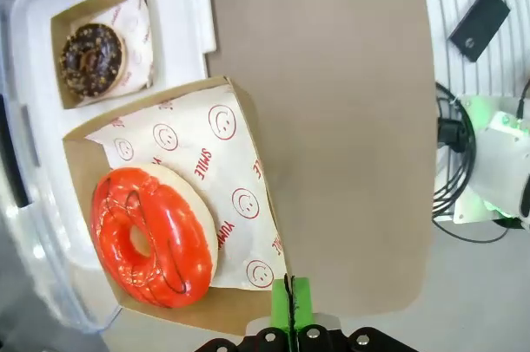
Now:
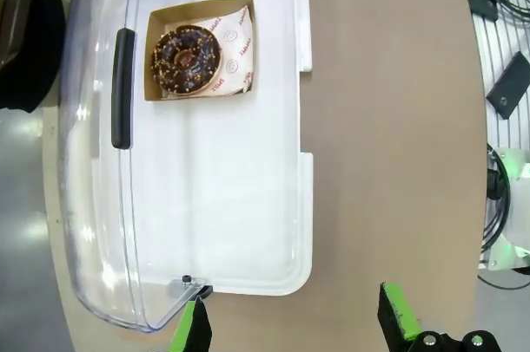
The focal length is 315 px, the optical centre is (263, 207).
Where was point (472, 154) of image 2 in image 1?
[416, 118]
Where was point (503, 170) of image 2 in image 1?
[467, 120]
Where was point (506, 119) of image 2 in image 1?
[474, 62]
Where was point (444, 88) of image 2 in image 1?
[379, 44]
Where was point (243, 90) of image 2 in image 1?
[147, 85]
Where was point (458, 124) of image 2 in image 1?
[398, 85]
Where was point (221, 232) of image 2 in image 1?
hidden
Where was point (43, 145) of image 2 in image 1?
hidden
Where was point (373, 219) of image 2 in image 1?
[304, 195]
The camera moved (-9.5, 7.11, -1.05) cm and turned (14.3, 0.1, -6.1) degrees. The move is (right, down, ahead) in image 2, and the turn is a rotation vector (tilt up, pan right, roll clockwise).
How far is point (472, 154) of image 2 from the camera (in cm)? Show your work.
In image 1: (416, 118)
Lens distortion: too large to triangulate
Depth: about 35.6 cm
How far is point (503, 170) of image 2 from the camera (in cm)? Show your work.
In image 1: (467, 120)
Lens distortion: too large to triangulate
Depth: about 44.7 cm
